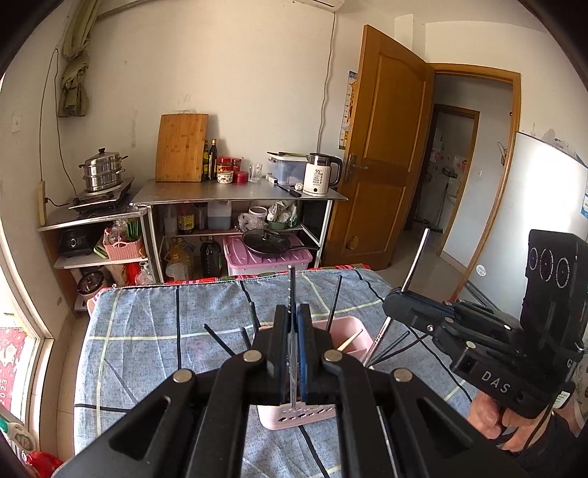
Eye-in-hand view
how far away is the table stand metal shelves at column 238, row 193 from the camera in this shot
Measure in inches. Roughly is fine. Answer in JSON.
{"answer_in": 46}
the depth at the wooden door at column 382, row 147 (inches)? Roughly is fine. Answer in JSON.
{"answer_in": 53}
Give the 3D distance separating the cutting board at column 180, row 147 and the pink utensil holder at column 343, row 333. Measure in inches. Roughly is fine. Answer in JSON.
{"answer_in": 54}
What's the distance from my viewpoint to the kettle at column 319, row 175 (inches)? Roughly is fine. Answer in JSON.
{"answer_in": 47}
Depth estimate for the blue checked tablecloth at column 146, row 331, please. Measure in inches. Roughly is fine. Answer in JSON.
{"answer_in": 14}
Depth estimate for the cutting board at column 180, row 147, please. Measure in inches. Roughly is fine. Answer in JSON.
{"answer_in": 46}
